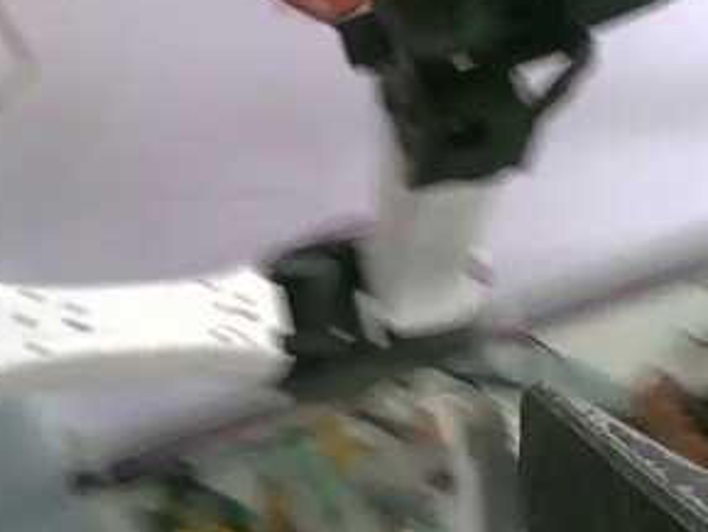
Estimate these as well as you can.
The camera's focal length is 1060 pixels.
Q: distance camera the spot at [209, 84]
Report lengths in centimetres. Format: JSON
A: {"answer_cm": 82.7}
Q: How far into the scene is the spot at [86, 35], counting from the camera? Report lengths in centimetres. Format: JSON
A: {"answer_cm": 81.5}
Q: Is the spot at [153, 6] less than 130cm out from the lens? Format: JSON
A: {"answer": true}
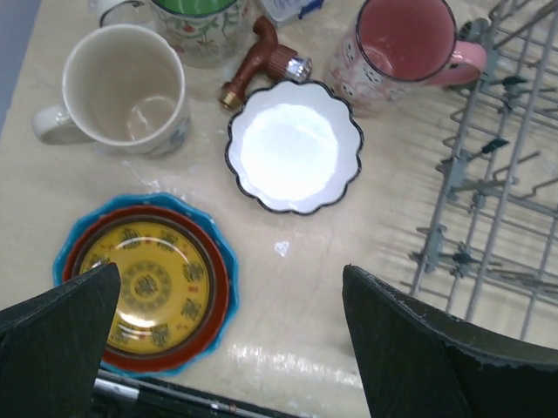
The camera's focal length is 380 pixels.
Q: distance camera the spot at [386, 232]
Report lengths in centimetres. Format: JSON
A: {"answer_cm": 44.1}
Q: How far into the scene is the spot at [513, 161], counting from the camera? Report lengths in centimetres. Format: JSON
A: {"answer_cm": 31.1}
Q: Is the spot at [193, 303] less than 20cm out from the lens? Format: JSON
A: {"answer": false}
